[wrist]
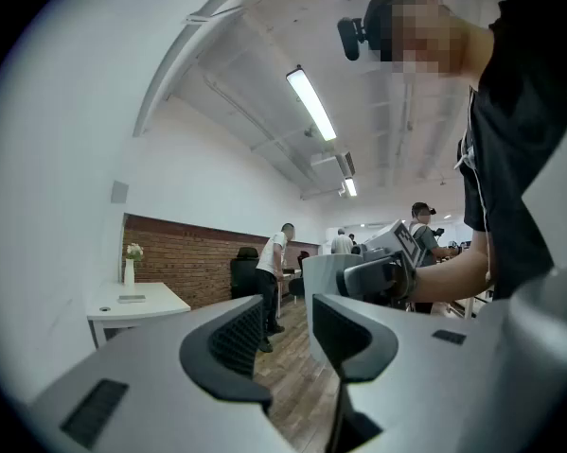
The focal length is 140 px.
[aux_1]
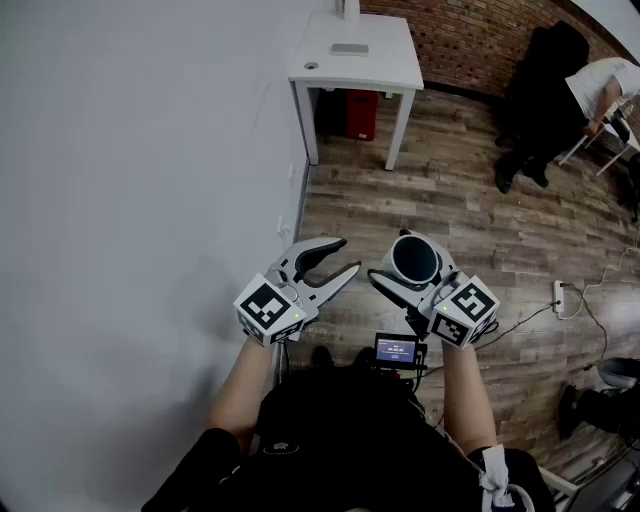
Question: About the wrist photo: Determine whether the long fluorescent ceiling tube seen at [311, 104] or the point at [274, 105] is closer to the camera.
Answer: The long fluorescent ceiling tube seen at [311, 104]

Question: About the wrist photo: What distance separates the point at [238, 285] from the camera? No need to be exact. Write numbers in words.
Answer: Two hundred one centimetres

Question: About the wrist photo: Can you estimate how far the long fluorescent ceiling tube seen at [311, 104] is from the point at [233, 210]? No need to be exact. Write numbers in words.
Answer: One hundred seventy-five centimetres

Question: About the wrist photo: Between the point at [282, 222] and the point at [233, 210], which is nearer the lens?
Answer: The point at [233, 210]

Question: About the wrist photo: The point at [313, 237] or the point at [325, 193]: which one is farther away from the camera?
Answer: The point at [313, 237]

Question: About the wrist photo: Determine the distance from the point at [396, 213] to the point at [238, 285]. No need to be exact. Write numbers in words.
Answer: Four hundred ninety-five centimetres

